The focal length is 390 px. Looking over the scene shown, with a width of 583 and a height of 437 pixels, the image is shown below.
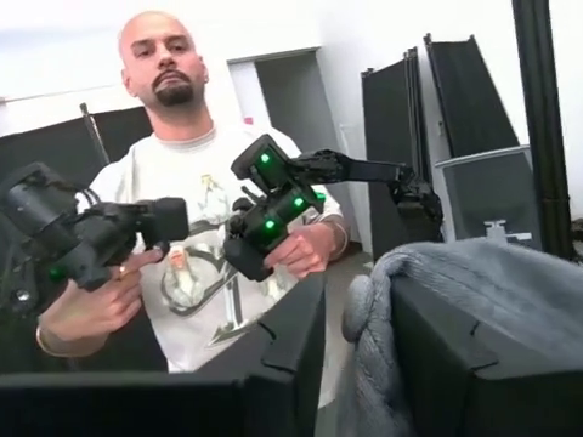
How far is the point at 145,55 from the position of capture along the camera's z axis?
2.528 feet

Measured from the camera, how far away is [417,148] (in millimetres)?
2475

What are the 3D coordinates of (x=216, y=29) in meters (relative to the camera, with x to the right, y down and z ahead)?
(-0.554, -1.417, 3.005)

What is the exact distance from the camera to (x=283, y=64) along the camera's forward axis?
3464mm

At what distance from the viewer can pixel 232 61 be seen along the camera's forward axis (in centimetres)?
312.7

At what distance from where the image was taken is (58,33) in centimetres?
263.1

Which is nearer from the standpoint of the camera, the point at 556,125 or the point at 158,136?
the point at 556,125

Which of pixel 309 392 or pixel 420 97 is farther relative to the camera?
pixel 420 97

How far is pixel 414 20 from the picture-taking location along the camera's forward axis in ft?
9.054

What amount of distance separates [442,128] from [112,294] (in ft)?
7.611

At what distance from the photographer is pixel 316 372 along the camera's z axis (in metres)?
0.085

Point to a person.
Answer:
(201, 193)

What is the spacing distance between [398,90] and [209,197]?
6.824 feet

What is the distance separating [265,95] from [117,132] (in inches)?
56.43

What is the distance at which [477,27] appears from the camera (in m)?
2.527

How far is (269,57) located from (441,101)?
5.142 feet

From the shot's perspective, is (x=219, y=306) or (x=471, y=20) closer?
(x=219, y=306)

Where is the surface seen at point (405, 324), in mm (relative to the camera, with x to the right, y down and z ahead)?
(25, 24, 86)
